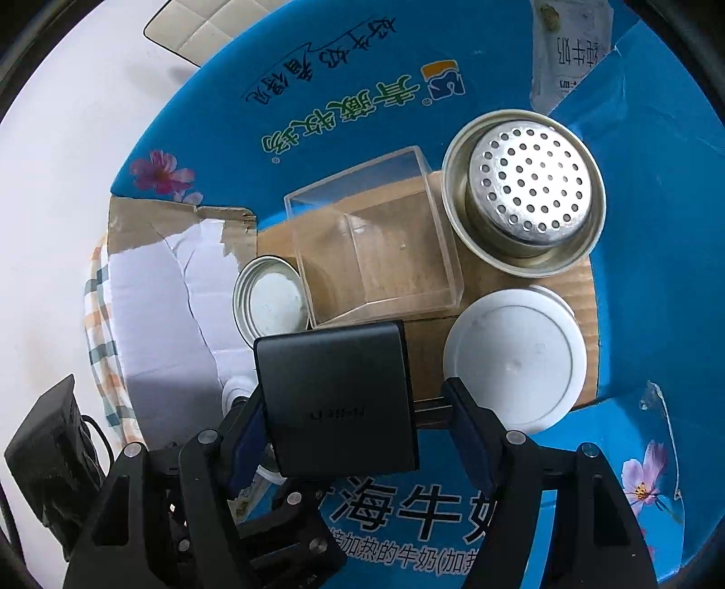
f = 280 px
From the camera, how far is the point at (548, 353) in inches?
4.6 inches
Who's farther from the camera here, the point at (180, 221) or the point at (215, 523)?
the point at (180, 221)
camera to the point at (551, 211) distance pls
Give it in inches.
3.2 inches
